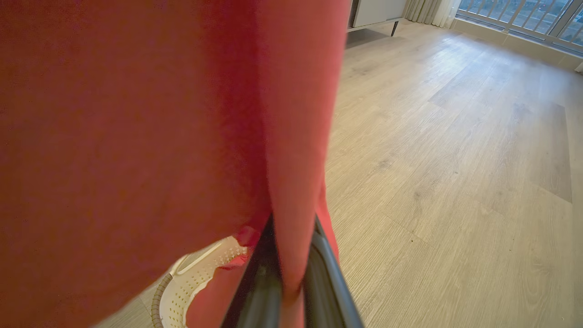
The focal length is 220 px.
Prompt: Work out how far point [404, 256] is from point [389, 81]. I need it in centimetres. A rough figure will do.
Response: about 122 centimetres

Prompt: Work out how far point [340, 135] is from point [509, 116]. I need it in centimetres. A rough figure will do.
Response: about 113 centimetres

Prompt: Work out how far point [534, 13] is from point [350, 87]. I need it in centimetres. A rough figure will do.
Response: about 295 centimetres

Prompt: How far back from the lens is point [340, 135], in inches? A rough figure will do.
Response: about 40 inches

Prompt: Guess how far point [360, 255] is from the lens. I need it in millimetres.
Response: about 628 millimetres

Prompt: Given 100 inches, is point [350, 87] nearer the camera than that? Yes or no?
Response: yes

